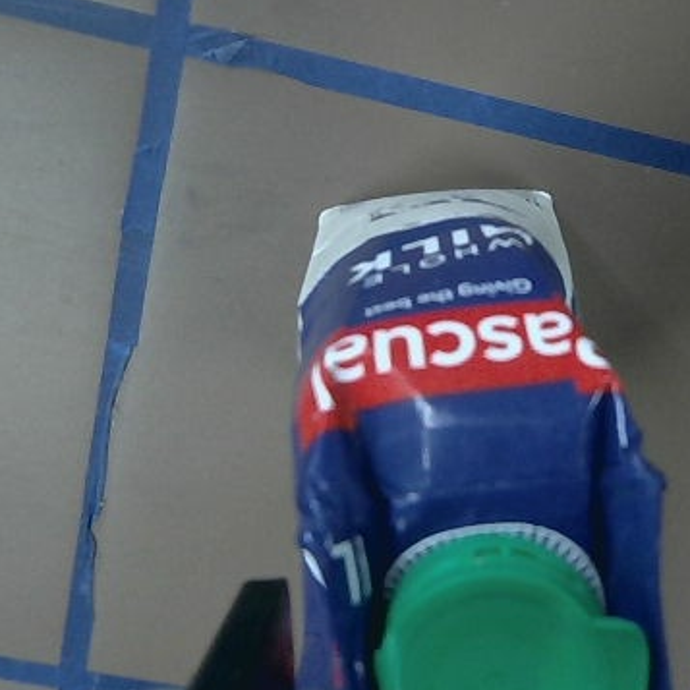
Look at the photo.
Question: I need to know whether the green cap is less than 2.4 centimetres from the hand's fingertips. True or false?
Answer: False.

